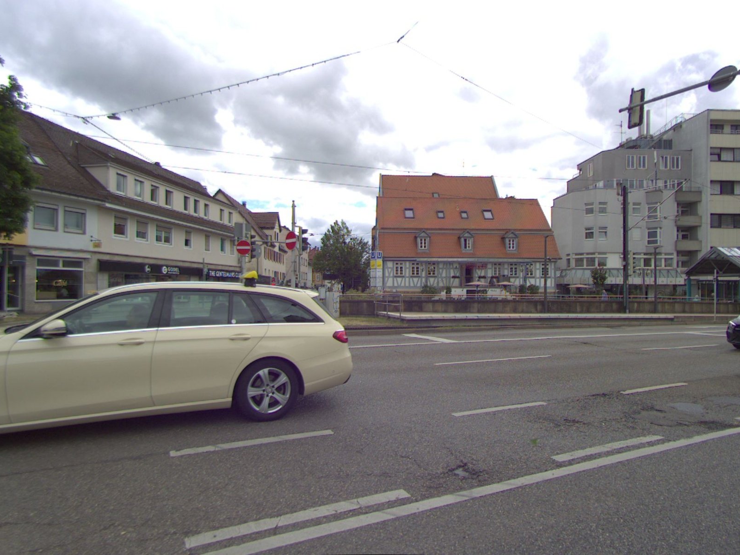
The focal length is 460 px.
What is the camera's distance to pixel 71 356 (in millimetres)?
4163

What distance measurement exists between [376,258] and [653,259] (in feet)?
137

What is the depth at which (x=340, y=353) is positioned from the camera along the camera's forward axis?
5.33m

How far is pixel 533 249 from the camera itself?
152ft

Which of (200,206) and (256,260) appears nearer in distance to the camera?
(200,206)

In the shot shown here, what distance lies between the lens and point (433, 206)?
1967 inches

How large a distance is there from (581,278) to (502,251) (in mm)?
14735

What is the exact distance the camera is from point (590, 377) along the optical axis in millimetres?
7234

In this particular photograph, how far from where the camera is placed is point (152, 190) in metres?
35.7

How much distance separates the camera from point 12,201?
18750 millimetres

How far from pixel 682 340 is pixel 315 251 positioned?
50.9 meters

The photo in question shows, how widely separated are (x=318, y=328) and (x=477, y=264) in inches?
1665

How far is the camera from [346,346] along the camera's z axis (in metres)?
5.36

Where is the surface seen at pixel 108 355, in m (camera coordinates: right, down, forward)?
(-2.43, 0.70, 4.29)

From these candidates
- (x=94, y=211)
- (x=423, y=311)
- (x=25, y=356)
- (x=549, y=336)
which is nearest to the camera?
(x=25, y=356)

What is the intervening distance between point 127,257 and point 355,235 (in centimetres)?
3205

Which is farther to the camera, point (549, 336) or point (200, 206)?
point (200, 206)

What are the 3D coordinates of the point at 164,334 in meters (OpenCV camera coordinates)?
(-2.03, 0.54, 4.54)

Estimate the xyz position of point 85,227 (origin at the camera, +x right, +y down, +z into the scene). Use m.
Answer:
(-17.76, -2.98, 28.81)

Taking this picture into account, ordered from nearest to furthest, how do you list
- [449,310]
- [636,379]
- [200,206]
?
[636,379], [449,310], [200,206]

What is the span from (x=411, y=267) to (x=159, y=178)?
2915 cm

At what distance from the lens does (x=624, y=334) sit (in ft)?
44.4

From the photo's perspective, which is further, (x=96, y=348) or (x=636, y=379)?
(x=636, y=379)
